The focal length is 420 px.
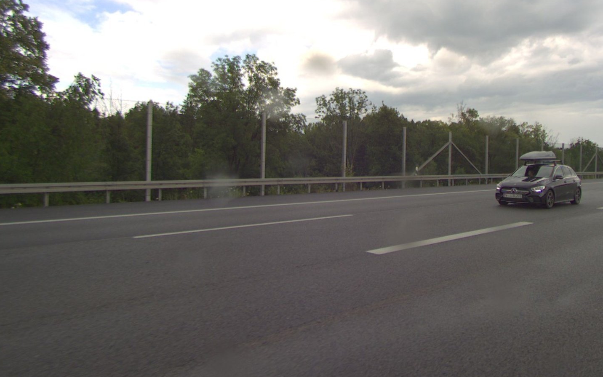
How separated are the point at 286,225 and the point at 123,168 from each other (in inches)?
1420

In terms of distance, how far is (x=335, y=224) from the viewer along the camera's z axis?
32.9ft

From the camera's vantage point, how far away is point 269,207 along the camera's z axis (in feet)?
45.4

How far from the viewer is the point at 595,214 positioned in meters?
12.1

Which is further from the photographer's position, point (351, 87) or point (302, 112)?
point (351, 87)

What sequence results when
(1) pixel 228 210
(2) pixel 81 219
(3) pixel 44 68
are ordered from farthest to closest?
1. (3) pixel 44 68
2. (1) pixel 228 210
3. (2) pixel 81 219

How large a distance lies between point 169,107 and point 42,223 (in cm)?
4943

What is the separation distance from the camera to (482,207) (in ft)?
46.1

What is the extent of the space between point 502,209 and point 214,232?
9.50 metres

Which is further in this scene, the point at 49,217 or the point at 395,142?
the point at 395,142

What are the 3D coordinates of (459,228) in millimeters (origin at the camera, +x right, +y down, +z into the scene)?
(3559, 878, 9334)

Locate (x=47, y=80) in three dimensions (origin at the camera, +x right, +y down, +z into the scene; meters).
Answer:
(-22.20, -9.12, 37.28)

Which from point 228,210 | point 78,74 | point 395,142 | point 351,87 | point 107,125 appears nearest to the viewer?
point 228,210

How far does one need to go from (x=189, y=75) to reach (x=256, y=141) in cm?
1080

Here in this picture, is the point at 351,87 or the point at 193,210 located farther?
the point at 351,87

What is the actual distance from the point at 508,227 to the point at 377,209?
446 centimetres

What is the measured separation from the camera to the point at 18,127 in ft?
97.6

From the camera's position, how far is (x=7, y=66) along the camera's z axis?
32.9 metres

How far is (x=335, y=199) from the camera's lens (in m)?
17.5

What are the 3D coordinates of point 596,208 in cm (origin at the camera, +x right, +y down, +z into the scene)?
(990, 65, 1364)

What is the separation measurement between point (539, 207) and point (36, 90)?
39758 mm

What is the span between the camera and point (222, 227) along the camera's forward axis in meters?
9.58

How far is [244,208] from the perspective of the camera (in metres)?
13.7
